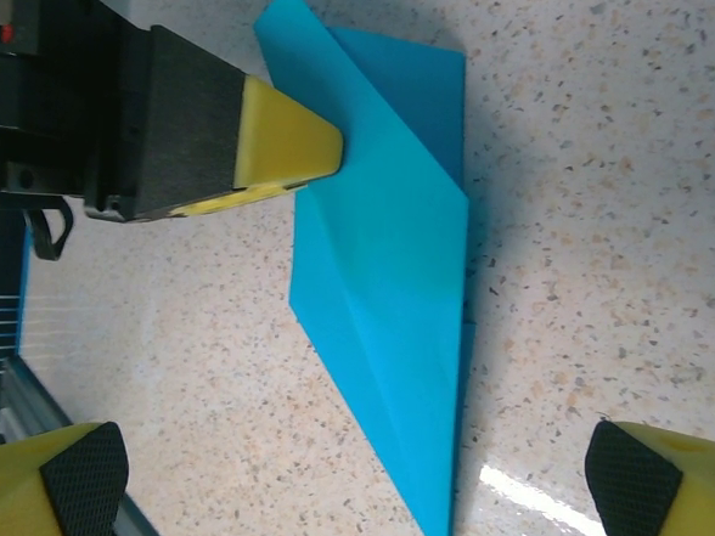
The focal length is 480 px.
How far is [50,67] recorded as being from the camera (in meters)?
0.130

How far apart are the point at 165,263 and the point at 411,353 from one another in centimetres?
23.4

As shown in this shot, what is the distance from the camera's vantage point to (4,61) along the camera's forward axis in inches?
4.85

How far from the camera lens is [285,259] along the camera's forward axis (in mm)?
252

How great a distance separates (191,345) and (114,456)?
23.4 cm

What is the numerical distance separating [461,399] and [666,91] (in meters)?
0.117

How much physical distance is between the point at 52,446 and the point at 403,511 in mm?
152

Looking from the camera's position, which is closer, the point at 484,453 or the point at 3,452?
the point at 3,452

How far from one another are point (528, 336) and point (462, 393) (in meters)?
0.032

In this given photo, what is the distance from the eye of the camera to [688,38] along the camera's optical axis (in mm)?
136

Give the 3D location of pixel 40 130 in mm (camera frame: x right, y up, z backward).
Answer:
(-90, 39, -132)

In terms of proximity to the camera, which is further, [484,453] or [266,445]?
[266,445]

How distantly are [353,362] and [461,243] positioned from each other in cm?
7.7

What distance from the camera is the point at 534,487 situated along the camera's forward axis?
0.522ft

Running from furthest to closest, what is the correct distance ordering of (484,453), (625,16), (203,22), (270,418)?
1. (203,22)
2. (270,418)
3. (484,453)
4. (625,16)

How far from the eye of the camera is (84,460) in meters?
0.080

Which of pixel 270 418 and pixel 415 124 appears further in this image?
pixel 270 418

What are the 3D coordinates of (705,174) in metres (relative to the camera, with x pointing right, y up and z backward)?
(0.096, 0.026, -0.132)

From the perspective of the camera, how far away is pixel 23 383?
0.587 m

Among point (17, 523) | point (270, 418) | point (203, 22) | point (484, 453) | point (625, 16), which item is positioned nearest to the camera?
point (17, 523)

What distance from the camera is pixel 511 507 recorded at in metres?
0.164

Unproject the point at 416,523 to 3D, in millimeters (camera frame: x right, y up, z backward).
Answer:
(24, -102, -190)

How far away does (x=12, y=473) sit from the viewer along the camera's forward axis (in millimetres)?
69
